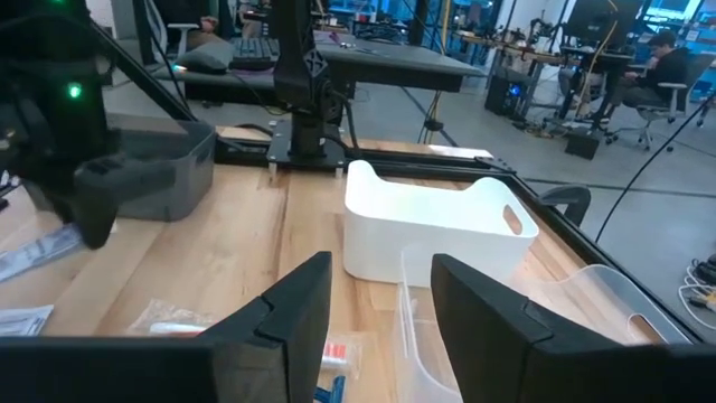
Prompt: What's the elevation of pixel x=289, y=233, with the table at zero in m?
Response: 0.000

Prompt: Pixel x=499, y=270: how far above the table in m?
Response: 0.035

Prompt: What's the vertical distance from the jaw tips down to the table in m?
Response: 0.189

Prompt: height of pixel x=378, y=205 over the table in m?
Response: 0.023

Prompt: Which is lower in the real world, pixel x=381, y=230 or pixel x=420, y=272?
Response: pixel x=420, y=272

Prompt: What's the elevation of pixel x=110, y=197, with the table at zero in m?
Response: 0.128

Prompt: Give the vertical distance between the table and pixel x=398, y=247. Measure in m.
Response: 0.049

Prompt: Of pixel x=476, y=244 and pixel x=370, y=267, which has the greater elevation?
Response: pixel x=476, y=244

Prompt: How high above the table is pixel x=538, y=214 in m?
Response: 0.000

